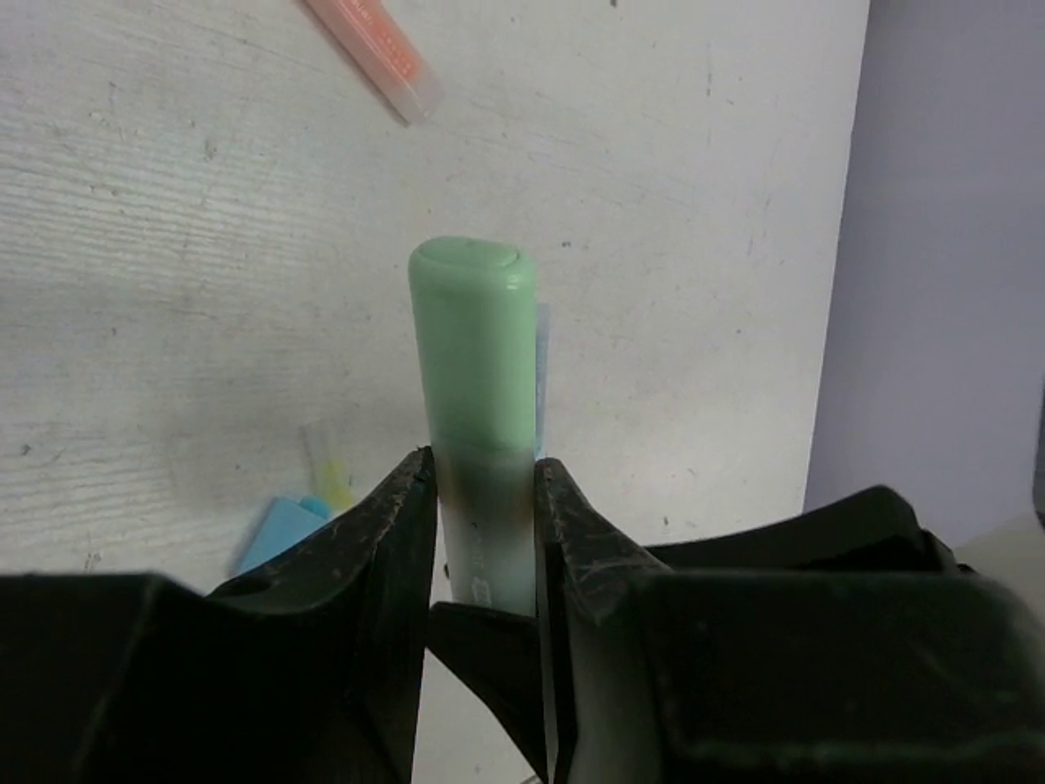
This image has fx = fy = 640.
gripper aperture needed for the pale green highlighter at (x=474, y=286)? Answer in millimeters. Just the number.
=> 22
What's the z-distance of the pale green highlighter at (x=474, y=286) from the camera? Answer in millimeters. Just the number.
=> 113
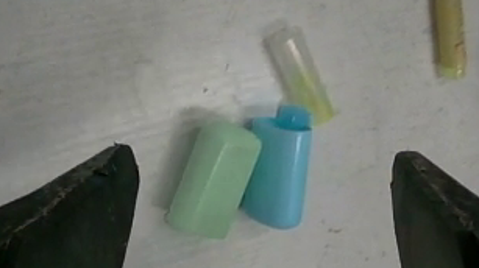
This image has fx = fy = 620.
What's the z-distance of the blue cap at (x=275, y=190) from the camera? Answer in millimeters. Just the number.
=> 226
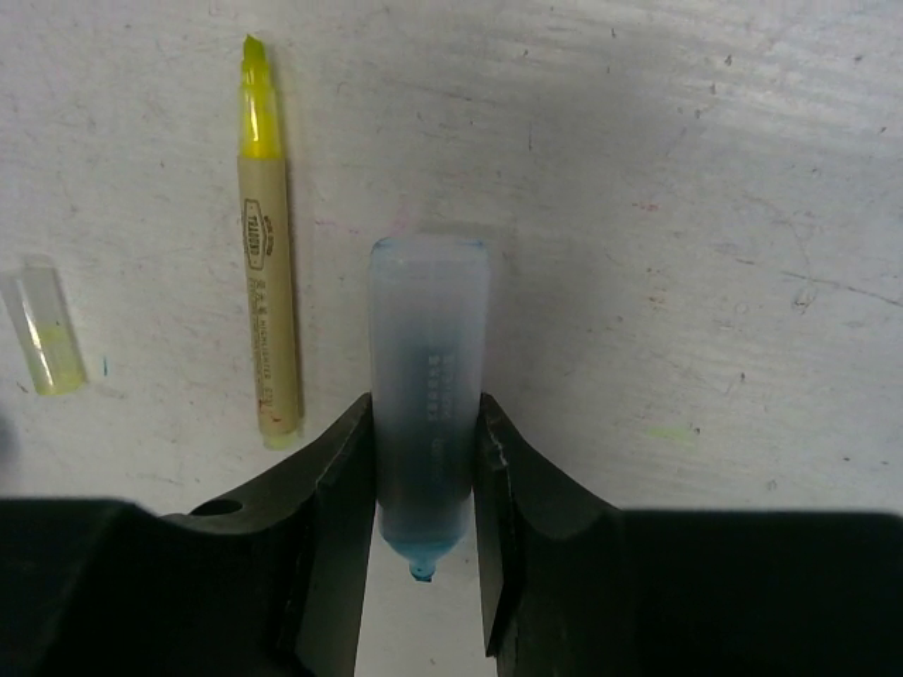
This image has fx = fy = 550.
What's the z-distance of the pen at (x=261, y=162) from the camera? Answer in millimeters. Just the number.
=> 128
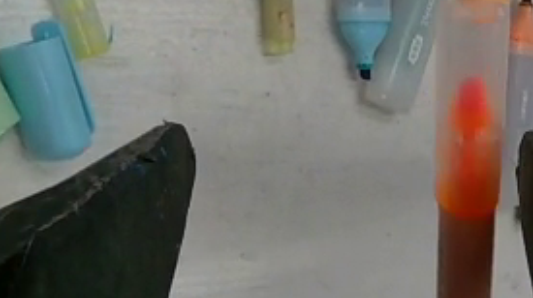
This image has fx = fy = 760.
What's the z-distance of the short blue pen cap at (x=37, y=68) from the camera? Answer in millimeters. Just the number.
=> 240
